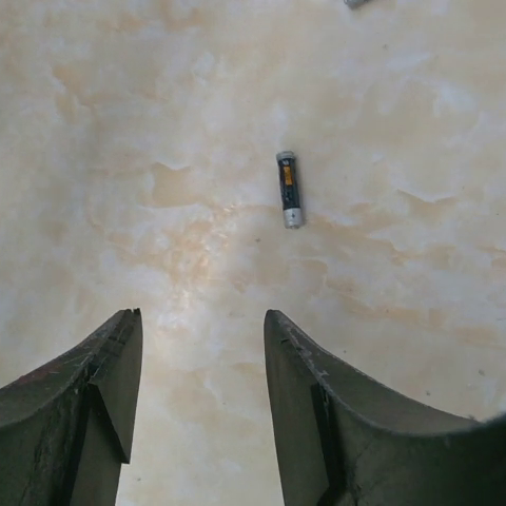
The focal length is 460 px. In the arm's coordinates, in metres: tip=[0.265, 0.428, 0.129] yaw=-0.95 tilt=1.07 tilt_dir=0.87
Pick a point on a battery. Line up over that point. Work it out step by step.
Battery: pixel (294, 220)
Spot straight below the gripper: (289, 320)
Error right in the picture ≈ 0.006 m
Error up in the picture ≈ 0.053 m
Picture right, in the arm's axes = (cos(yaw), sin(yaw)) = (cos(-0.95), sin(-0.95)) = (0.582, -0.813)
Picture up, in the arm's axes = (-sin(yaw), cos(yaw)) = (0.813, 0.582)
Move = error right · picture right + error up · picture up = 0.006 · (0.582, -0.813) + 0.053 · (0.813, 0.582) = (0.047, 0.026) m
Goal = tip + move = (0.265, 0.428) + (0.047, 0.026) = (0.312, 0.454) m
Distance to move = √(0.047² + 0.026²) = 0.054 m
Already lined up (within 0.02 m)? 0.054 ≥ 0.02, so no
